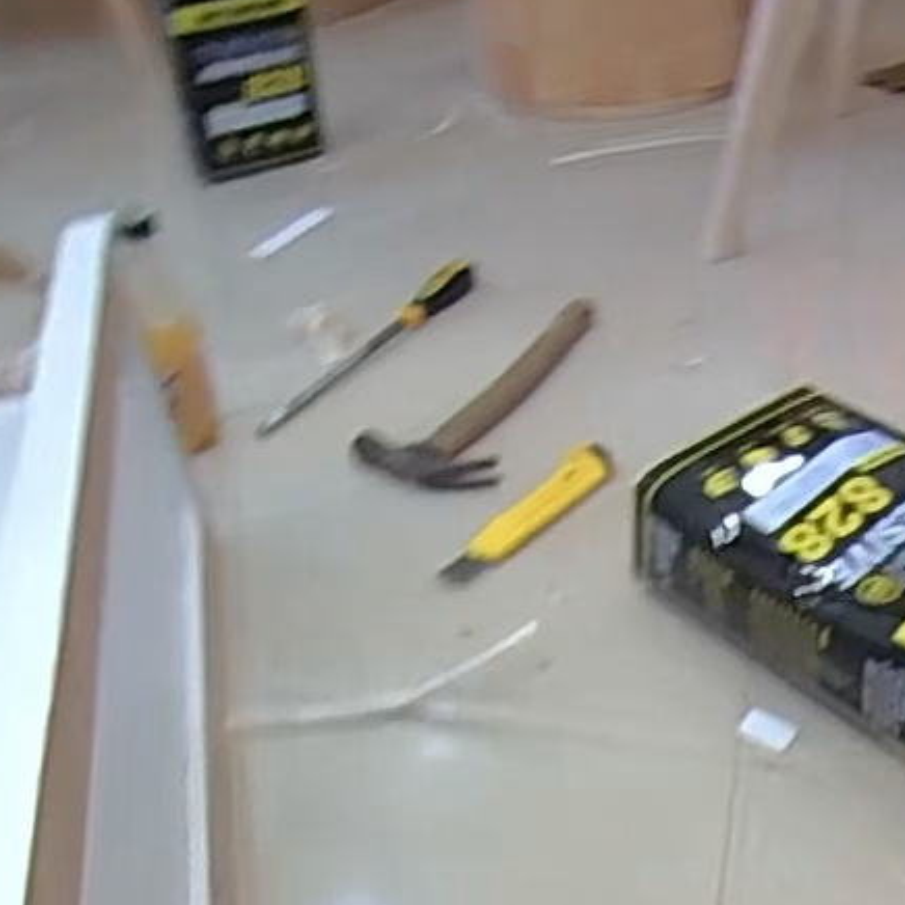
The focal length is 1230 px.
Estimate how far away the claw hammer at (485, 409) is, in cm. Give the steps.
Opposite edges: (352, 457), (595, 306)
Physical span parallel to the image plane ≈ 23.1 cm
Apparent span = √((595 - 352)² + (457 - 306)²) = 286 px
Depth = focal length · physical span / apparent span = 1230 · 23.1 / 286 = 99.3 cm
